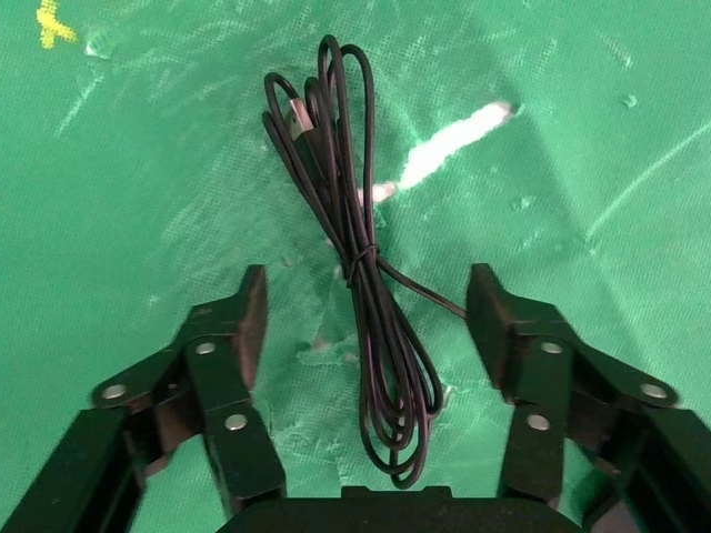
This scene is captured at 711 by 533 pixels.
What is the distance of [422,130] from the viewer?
186mm

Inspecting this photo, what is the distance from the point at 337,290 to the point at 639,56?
0.154 meters

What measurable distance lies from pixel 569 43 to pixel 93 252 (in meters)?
0.199

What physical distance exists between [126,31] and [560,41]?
0.165 m

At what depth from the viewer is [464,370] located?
19.4 cm

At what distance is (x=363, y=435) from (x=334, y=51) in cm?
14.1

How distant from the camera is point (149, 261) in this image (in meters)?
0.176

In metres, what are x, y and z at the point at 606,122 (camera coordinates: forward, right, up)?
(0.198, 0.101, 0.058)

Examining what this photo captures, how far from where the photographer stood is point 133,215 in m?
0.175

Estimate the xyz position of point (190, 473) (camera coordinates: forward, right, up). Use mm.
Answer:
(179, -62, -78)

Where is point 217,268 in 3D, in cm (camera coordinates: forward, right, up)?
(18.0, -5.2, -0.1)

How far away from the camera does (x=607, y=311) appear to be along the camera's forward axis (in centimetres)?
19.9

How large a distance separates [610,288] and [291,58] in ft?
0.511

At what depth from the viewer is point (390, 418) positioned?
0.177 metres

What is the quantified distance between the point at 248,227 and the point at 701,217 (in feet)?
0.612

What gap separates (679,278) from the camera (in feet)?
0.674

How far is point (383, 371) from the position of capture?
0.587ft

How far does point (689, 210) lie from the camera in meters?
0.205
